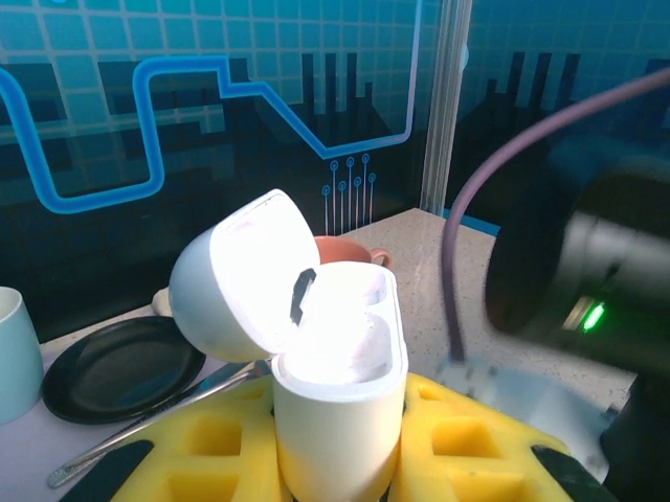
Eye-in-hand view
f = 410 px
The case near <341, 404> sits 2.1 in from the camera.
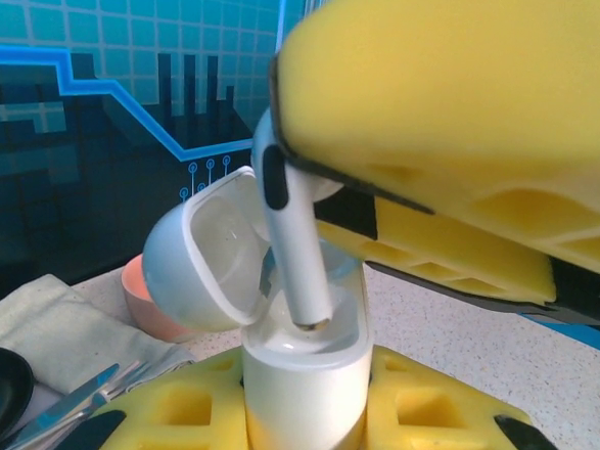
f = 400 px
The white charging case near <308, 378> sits 2.1 in from the camera.
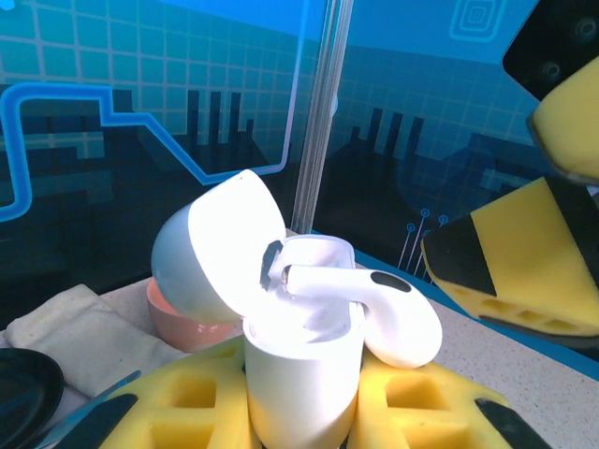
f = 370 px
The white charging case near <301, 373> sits 2.4 in from the camera.
